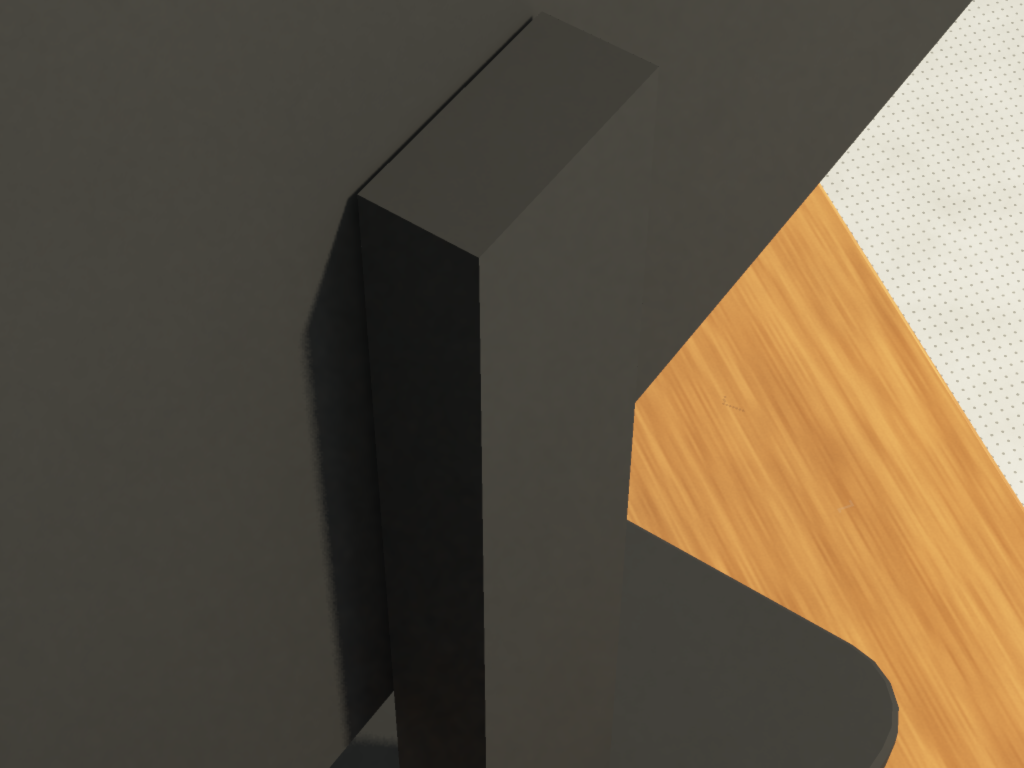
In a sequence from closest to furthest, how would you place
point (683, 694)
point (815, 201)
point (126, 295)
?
point (126, 295), point (683, 694), point (815, 201)

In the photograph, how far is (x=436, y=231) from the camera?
38.1 centimetres

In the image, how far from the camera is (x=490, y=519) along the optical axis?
43.9cm

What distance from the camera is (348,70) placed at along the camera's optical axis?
0.367m

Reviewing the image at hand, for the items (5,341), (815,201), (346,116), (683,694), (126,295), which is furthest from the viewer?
(815,201)

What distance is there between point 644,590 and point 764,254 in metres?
0.145

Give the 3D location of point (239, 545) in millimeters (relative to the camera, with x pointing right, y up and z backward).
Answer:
(-49, -29, -414)

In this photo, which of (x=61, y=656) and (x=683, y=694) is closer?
(x=61, y=656)

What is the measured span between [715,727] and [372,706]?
152 millimetres

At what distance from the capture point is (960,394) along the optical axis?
1785 millimetres

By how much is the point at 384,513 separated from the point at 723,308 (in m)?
0.300

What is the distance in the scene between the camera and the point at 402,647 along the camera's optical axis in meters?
0.494

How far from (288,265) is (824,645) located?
0.310 m

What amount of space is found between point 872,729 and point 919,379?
134mm

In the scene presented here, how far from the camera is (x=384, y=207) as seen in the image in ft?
1.262

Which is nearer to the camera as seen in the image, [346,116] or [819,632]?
[346,116]

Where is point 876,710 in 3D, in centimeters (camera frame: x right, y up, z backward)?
(10.1, -9.0, -63.5)

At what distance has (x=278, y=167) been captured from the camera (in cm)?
36.3

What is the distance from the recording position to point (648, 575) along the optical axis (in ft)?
2.174

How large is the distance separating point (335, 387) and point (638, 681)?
247 mm

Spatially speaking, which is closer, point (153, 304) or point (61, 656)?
point (153, 304)

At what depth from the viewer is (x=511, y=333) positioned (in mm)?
405

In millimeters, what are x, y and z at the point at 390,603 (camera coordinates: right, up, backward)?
(-25, -46, -483)
